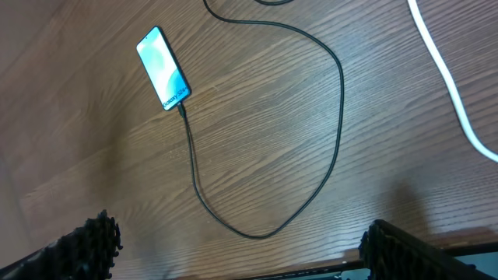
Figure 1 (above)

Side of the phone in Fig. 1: left.
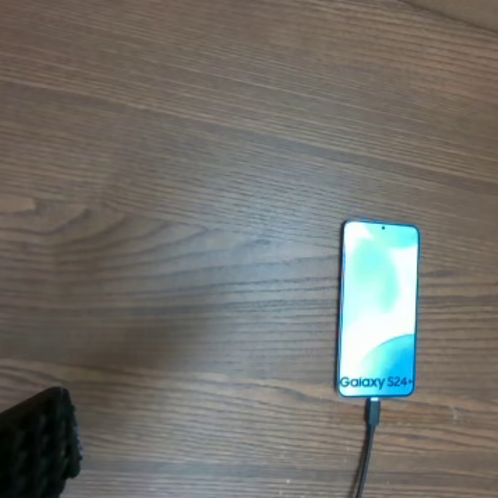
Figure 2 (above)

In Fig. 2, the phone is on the right.
